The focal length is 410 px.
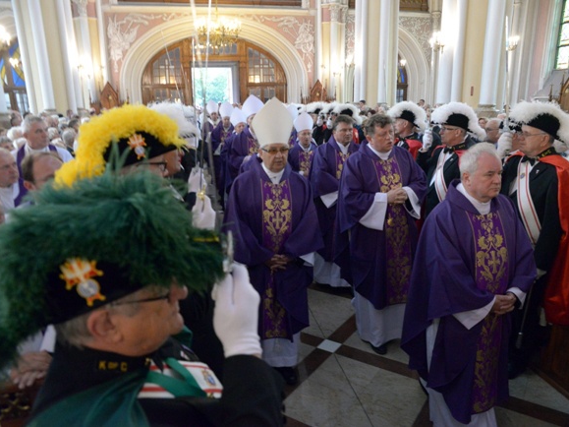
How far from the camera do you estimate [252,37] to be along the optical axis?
2091 centimetres

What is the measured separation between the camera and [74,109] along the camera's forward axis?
13701 mm

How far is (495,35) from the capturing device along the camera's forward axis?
24.9 feet

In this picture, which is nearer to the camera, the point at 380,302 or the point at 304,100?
the point at 380,302

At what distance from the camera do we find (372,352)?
3.79 metres

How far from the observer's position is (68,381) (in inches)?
40.1

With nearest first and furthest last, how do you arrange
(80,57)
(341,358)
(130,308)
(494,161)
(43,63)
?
(130,308) < (494,161) < (341,358) < (43,63) < (80,57)

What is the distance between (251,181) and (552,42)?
21.4 m

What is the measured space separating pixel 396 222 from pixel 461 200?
129cm

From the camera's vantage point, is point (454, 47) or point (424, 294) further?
point (454, 47)

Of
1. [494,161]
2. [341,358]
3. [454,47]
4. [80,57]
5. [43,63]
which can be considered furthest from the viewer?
[80,57]

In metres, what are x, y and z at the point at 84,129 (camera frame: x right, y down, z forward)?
(-1.02, -0.43, 2.11)

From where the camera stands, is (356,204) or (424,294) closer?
(424,294)

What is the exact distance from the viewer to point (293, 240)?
3325 millimetres

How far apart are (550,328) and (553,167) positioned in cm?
130

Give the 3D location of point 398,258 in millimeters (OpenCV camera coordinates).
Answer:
(1095, 429, 3925)

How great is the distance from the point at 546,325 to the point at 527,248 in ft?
3.43

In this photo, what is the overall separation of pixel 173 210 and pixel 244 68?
22.5 metres

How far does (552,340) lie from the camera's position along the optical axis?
10.7 ft

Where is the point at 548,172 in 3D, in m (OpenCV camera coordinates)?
(1.99, -0.31, 3.05)

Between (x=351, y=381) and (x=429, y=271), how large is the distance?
1297 mm

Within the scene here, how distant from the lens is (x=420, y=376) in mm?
3011

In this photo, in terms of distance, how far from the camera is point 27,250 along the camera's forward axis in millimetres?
917
